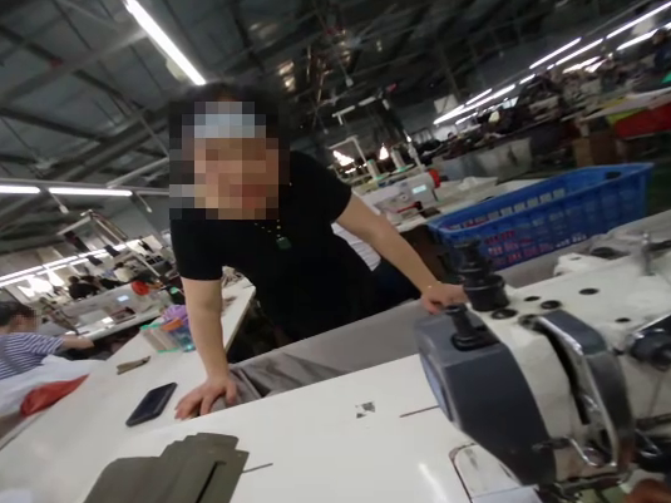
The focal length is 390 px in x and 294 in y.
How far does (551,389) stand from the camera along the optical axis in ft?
0.512

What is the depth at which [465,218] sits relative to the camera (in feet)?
5.923

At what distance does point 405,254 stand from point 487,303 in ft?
2.329

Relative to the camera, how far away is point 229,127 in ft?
2.420

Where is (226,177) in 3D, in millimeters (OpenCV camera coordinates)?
(-186, -158, 720)

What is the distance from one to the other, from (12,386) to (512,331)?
1877 mm

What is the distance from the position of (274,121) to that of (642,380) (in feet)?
2.461

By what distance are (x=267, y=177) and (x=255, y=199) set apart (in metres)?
0.055

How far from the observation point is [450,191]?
3.418m

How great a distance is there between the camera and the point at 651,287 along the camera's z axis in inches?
6.78

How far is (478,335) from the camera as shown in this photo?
0.173 meters

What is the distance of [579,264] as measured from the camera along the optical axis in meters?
0.232

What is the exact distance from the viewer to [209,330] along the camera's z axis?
805 mm

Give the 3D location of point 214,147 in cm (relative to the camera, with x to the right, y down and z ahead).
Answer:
(-20.2, -21.8, 72.3)

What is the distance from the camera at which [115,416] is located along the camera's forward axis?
32.64 inches

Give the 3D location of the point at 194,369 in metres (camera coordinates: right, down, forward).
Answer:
(-0.380, 0.417, 0.976)
